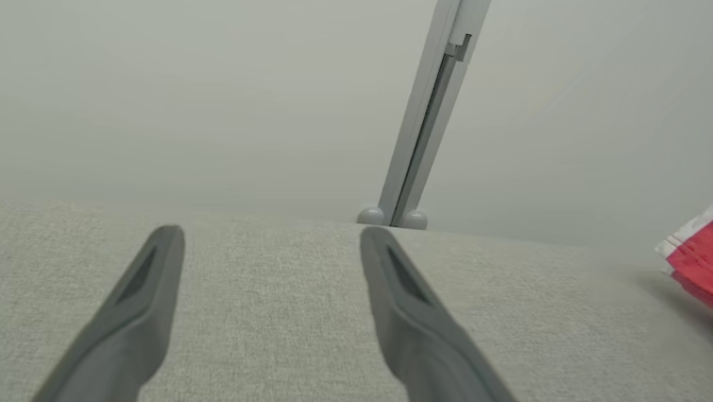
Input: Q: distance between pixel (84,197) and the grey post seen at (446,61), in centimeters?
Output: Around 54.6 centimeters.
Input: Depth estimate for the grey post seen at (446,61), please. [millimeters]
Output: Around 657 millimeters.
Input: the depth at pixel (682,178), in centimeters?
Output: Around 80.1 centimeters.
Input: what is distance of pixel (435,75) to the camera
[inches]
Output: Around 25.6 inches.
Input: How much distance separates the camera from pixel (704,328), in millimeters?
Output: Around 361 millimeters.
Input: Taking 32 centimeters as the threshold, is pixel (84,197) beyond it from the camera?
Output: Yes.
